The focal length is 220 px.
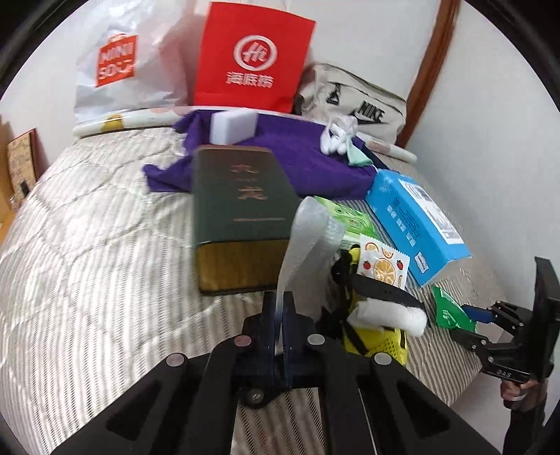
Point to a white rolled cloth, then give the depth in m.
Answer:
[389, 315], 0.132 m

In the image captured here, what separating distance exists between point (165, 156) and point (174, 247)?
0.555ft

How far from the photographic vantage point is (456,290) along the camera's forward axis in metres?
0.23

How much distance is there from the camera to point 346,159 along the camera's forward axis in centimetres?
36.2

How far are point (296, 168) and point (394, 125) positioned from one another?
46.8 centimetres

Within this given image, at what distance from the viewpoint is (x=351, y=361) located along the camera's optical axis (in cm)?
6.9

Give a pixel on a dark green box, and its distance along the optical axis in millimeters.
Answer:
(242, 209), 129 millimeters

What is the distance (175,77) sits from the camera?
0.957ft

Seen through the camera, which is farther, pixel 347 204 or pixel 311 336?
pixel 347 204

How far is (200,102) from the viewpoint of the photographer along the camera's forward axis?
0.37 meters

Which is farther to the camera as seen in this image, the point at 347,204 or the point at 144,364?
the point at 347,204

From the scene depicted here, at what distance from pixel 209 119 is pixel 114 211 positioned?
0.23 metres

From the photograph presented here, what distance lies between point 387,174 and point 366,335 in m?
0.21

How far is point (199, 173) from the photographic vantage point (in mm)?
148

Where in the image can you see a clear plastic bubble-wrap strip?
[308,230]

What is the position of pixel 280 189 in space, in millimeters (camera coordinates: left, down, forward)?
(-3, -39, 153)

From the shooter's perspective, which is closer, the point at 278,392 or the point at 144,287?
the point at 278,392

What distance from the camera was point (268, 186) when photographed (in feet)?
0.50

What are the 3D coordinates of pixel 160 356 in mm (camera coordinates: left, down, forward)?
(78, 76, 114)

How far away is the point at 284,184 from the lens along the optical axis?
0.524 feet

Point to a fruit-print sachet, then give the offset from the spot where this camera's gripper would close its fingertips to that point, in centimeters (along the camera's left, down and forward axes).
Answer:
[383,263], offset (-9.2, -1.8, 3.8)
